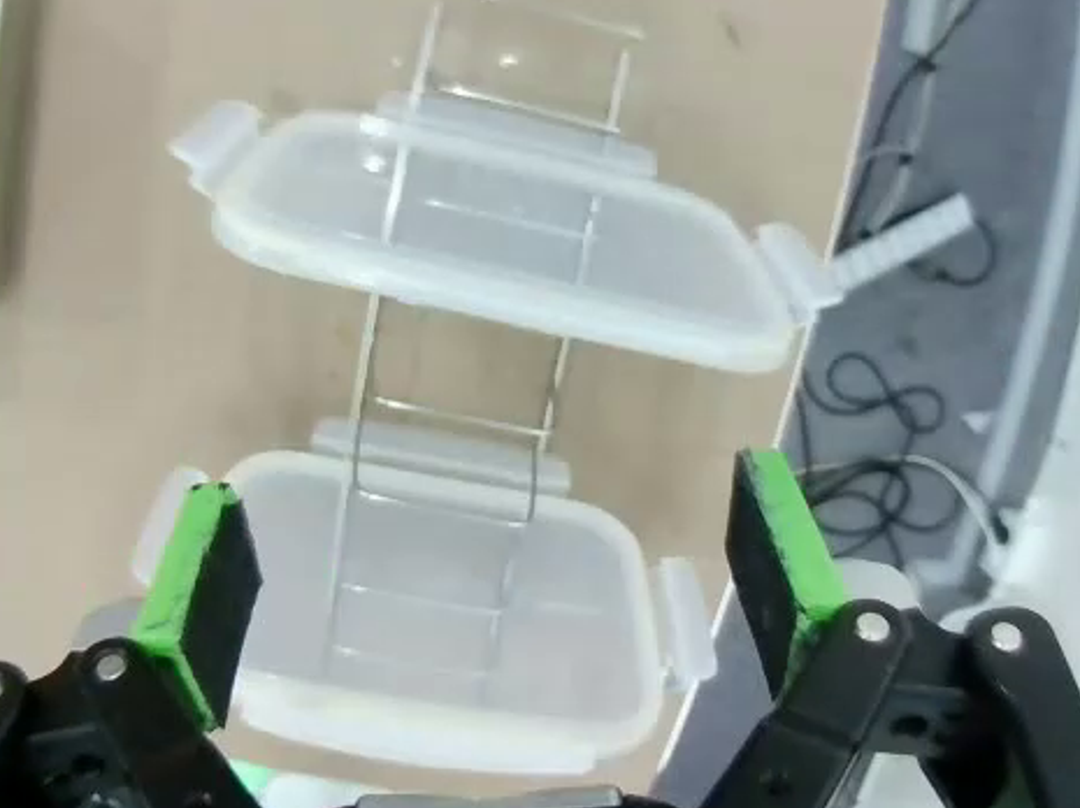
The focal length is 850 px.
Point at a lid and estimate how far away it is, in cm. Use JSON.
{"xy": [558, 240], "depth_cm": 36.6}
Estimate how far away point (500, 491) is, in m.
0.39
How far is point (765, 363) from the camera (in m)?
0.24
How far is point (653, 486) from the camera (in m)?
0.42
